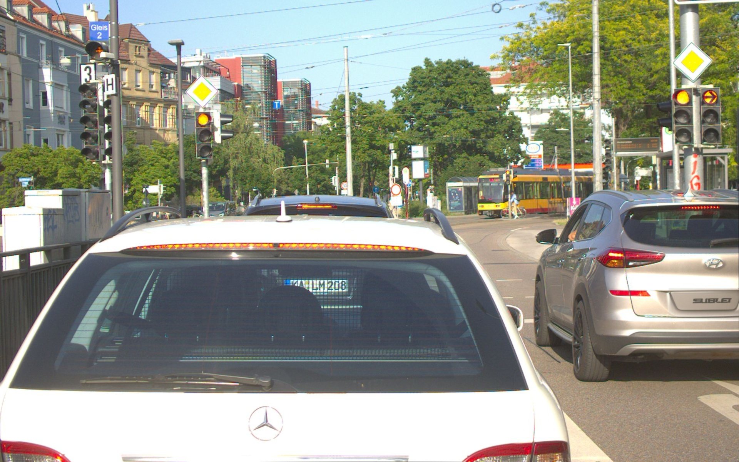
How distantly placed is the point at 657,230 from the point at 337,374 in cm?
740

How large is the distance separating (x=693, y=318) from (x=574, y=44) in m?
54.7

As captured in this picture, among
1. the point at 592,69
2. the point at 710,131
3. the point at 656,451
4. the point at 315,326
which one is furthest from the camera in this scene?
the point at 710,131

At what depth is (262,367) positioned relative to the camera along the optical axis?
11.1ft

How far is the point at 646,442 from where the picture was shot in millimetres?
8627

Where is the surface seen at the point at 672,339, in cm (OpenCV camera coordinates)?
(241, 89, 1041)

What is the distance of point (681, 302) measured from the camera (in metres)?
10.4

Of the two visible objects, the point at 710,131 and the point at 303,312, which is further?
the point at 710,131

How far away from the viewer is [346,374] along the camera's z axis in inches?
142

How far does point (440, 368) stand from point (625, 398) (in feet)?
23.2

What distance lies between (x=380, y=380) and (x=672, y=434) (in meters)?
5.97

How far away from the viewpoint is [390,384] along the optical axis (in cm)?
349

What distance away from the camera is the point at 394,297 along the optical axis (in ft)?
12.2

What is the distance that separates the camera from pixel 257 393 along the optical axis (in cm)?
329

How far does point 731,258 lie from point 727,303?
385mm

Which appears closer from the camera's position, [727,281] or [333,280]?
[333,280]

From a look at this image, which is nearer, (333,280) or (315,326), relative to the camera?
(315,326)

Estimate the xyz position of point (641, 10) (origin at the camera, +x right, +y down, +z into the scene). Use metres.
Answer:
(14.34, -11.21, 68.84)

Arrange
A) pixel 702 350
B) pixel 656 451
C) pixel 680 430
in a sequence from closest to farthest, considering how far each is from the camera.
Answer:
pixel 656 451 → pixel 680 430 → pixel 702 350

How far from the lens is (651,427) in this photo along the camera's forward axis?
9370 mm

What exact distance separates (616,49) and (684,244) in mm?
64157

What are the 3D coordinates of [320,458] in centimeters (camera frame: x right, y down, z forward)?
(-12, 58, 331)

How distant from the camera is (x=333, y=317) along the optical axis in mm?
3665
